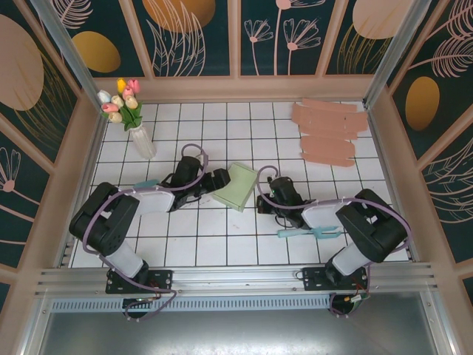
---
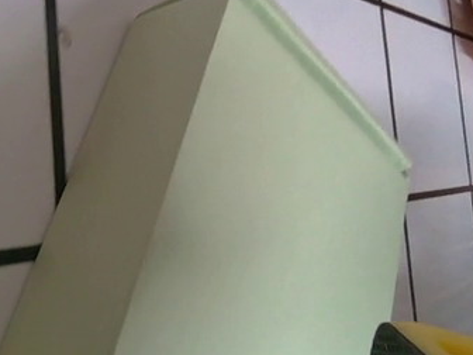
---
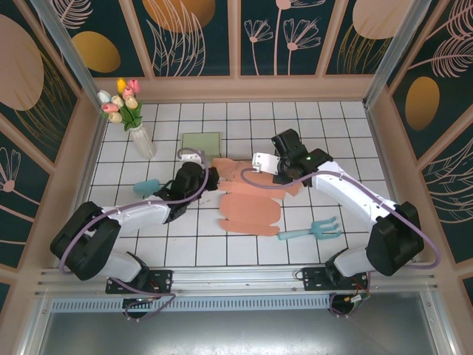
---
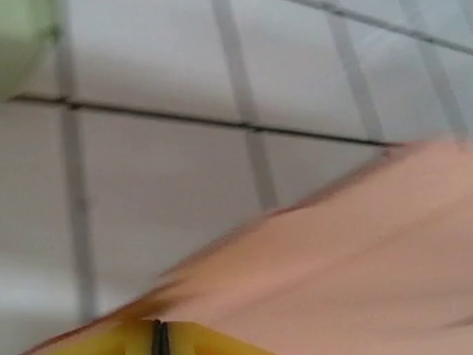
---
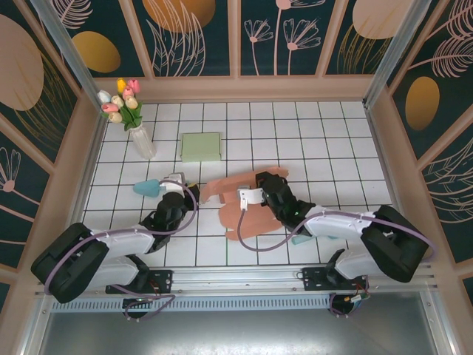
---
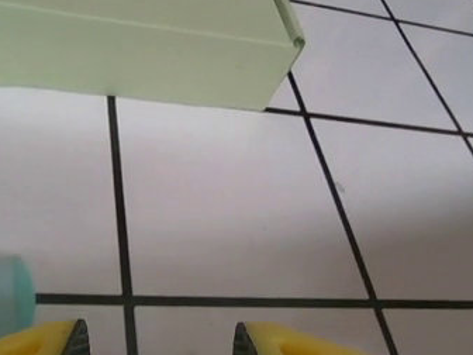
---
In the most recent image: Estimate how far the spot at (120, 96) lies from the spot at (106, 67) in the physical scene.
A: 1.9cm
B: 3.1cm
A
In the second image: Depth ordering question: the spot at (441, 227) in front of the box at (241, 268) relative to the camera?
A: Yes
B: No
B
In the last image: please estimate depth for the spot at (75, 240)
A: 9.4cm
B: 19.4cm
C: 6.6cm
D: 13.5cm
B
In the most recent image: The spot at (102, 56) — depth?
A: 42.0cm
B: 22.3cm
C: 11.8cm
B
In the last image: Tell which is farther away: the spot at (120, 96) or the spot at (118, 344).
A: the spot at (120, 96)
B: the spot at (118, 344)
A
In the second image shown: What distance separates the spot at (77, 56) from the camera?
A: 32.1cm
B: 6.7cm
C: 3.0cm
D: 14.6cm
D
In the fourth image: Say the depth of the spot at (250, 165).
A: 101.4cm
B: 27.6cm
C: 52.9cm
B
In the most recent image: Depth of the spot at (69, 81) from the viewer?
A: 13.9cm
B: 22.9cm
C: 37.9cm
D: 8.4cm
B
